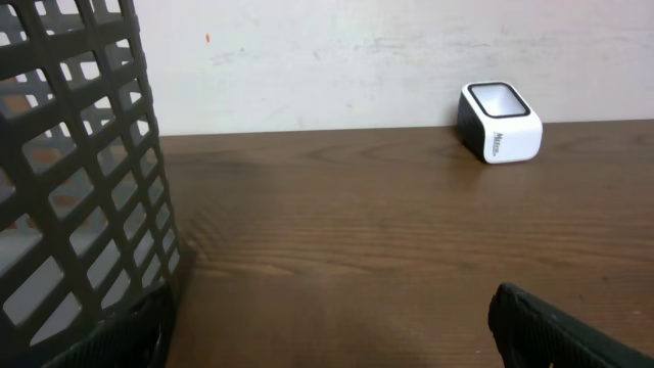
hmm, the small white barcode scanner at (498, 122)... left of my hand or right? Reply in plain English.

Compared with the jaws, the small white barcode scanner at (498, 122) is off to the right.

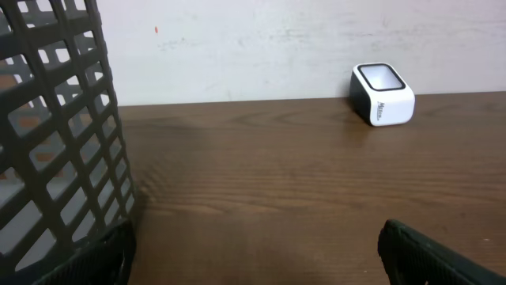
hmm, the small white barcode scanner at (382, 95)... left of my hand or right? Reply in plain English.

Compared with the jaws, the small white barcode scanner at (382, 95) is off to the right.

